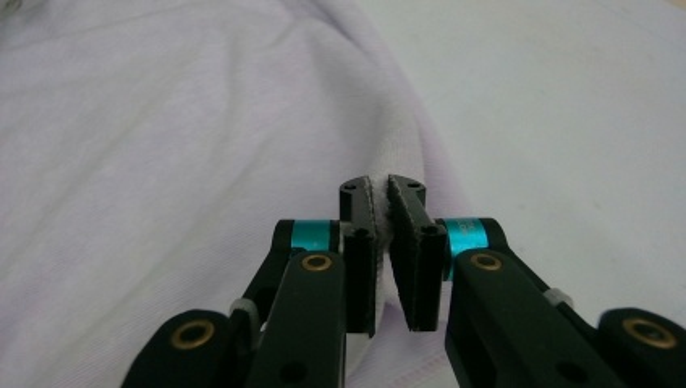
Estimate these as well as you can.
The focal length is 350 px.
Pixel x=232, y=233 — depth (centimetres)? Maybe 15.0 centimetres.
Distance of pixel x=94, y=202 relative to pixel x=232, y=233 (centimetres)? Looks like 8.1 centimetres.
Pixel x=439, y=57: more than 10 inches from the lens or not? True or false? false
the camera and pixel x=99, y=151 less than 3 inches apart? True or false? false
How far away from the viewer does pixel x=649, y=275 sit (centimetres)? That's 13.2 centimetres.
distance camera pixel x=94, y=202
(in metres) It's about 0.174 metres away.
